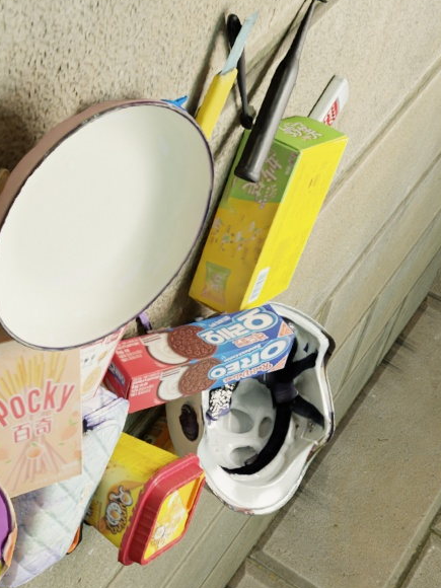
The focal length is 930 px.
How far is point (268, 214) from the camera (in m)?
1.03
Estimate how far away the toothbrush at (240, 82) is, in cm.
86.0
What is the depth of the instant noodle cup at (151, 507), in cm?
100.5
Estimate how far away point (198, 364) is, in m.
0.96
